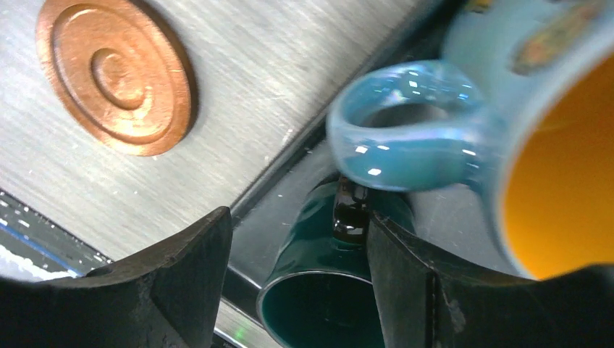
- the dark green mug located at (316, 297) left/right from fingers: Right 1.2 cm.
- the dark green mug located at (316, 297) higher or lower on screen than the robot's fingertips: Lower.
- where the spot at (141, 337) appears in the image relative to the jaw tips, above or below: Below.
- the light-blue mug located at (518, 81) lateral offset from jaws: Right 4.8 cm.
